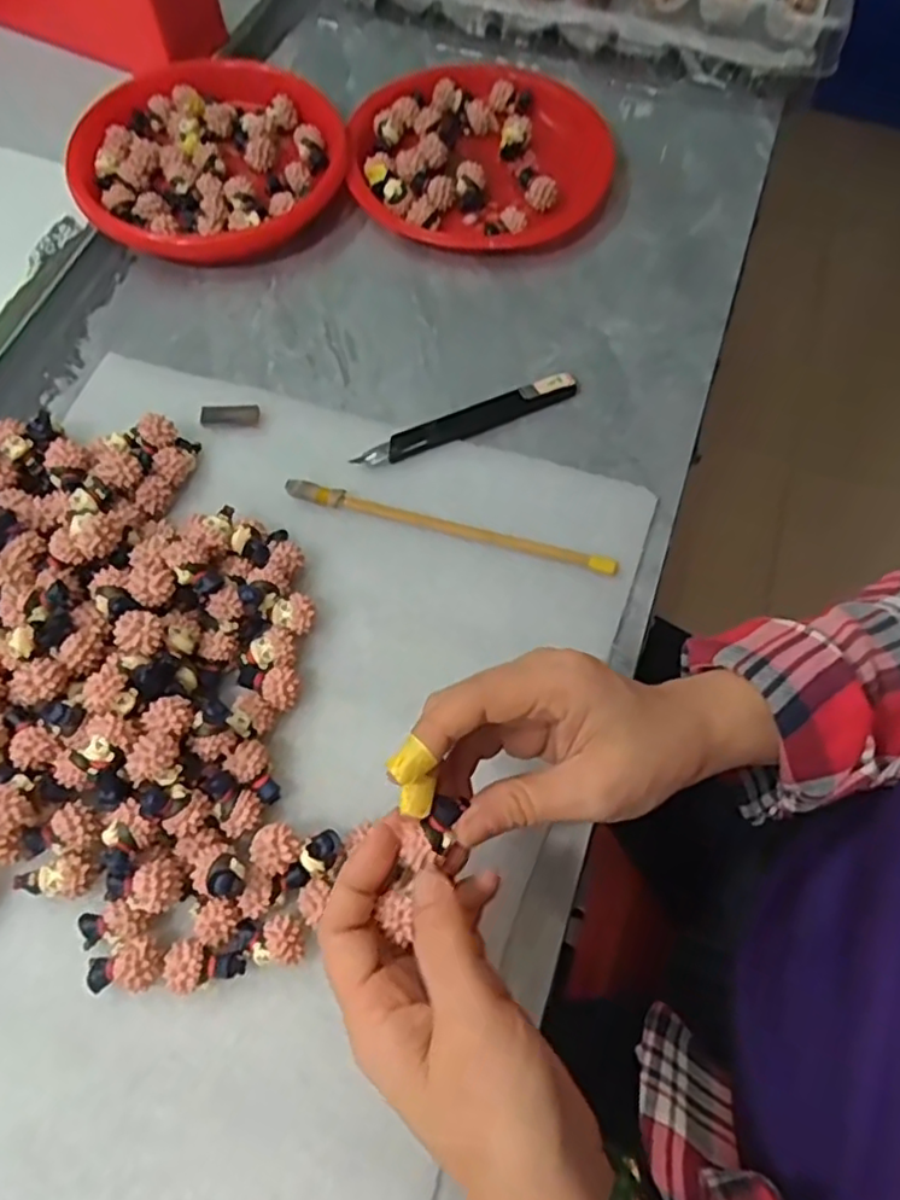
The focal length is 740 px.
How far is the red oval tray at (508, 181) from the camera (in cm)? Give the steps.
Opposite edges: (349, 158), (615, 158)
Physical size ≈ 18.8 cm
Apparent size = 615 − 349 = 266 px
Distance = focal length × physical size / apparent size = 740 × 18.8 / 266 = 52.3 cm
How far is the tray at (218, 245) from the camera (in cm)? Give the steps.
Opposite edges: (64, 161), (348, 161)
Physical size ≈ 19.5 cm
Apparent size = 348 − 64 = 284 px
Distance = focal length × physical size / apparent size = 740 × 19.5 / 284 = 50.8 cm
